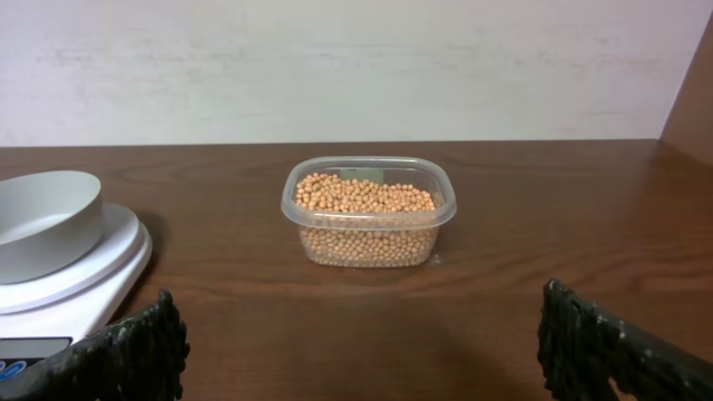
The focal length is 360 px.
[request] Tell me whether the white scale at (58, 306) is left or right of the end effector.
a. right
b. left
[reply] b
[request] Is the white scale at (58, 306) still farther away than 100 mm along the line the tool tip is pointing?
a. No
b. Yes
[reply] b
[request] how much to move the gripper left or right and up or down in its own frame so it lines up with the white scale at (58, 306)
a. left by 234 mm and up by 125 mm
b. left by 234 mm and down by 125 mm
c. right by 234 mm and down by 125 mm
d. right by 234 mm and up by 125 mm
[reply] b
